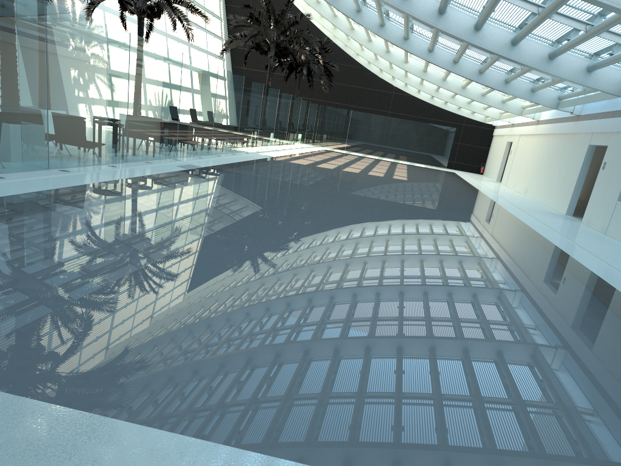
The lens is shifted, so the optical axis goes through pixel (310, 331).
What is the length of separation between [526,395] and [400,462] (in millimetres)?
1526

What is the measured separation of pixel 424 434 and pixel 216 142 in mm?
16538

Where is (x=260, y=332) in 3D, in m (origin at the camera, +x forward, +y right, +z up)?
(4.15, -0.39, -0.01)

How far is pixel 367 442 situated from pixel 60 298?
8.94 feet

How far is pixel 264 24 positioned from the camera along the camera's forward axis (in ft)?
84.7

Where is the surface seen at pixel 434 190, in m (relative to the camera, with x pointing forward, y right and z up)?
(19.15, 4.49, 5.11)

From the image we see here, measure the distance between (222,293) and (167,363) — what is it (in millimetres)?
1546

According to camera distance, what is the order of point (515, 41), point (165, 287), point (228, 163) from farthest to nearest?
point (228, 163) > point (515, 41) > point (165, 287)

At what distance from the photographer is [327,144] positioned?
3673 cm

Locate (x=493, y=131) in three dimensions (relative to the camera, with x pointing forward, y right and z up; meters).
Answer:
(35.79, 12.42, 13.50)

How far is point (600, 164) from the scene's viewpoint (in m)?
27.3

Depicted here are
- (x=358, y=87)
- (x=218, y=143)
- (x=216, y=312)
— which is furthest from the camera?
(x=358, y=87)

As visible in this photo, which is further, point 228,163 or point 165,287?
point 228,163

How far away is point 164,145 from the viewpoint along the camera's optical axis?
13830mm

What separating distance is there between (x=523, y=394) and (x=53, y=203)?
6453 millimetres

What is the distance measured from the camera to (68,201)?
7469 mm

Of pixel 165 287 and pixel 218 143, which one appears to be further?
pixel 218 143

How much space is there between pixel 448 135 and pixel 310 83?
1021 centimetres

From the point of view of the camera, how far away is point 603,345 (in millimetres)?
5245

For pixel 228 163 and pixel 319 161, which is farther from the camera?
pixel 319 161

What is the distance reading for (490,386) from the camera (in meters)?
3.89

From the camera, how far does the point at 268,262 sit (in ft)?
20.2

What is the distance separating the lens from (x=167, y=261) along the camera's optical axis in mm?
5521
